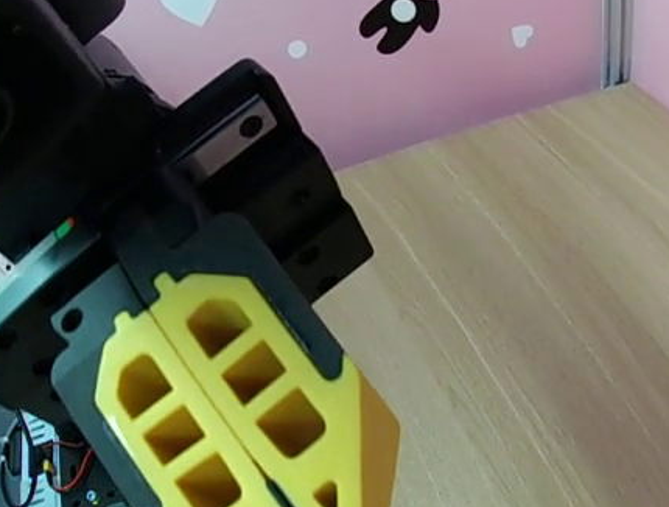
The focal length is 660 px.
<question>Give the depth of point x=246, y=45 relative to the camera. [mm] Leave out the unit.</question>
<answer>743</answer>
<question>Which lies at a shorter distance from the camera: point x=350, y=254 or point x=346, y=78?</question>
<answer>point x=350, y=254</answer>
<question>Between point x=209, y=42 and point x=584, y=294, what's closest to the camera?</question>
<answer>point x=584, y=294</answer>
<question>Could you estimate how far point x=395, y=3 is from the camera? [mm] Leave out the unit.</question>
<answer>770</answer>
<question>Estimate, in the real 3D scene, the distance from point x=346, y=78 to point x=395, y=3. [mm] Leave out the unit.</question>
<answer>116</answer>
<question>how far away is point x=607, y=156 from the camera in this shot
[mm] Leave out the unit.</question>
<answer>728</answer>
